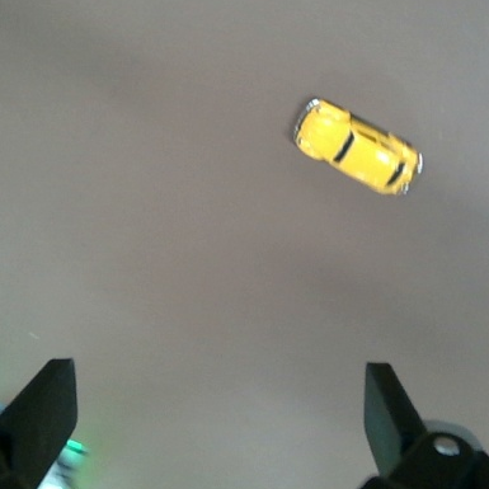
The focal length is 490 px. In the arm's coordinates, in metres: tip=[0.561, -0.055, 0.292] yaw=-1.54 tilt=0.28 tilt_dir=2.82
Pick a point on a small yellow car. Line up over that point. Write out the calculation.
Small yellow car: at (328, 133)
Spot straight below the gripper: (274, 136)
Gap right in the picture ≈ 0.045 m
Gap up in the picture ≈ 0.012 m
Picture right, in the arm's axes = (cos(yaw), sin(yaw)) = (cos(-1.54), sin(-1.54)) = (0.031, -1.000)
Picture up, in the arm's axes = (-sin(yaw), cos(yaw)) = (1.000, 0.031)
Move = gap right · picture right + gap up · picture up = 0.045 · (0.031, -1.000) + 0.012 · (1.000, 0.031) = (0.013, -0.045) m
New position = tip + move = (0.561, -0.055) + (0.013, -0.045) = (0.574, -0.100) m
Distance to move = √(0.013² + (-0.045)²) = 0.047 m
Lined up to begin with (within 0.02 m)? 0.047 ≥ 0.02, so no
